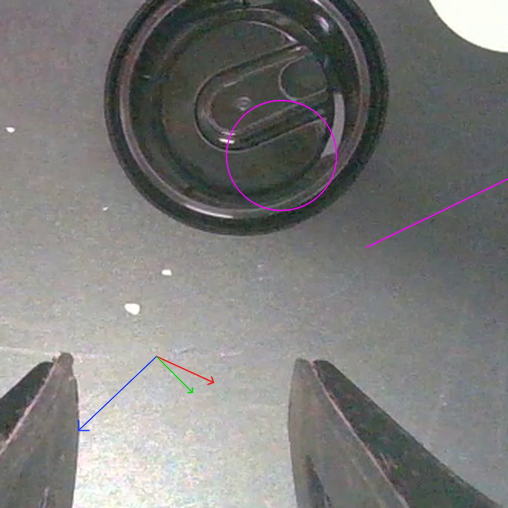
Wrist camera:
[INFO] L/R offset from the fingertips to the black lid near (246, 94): right: 0.9 inches
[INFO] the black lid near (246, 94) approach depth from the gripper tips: 5.0 inches
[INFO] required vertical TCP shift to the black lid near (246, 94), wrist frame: up: 0.4 inches
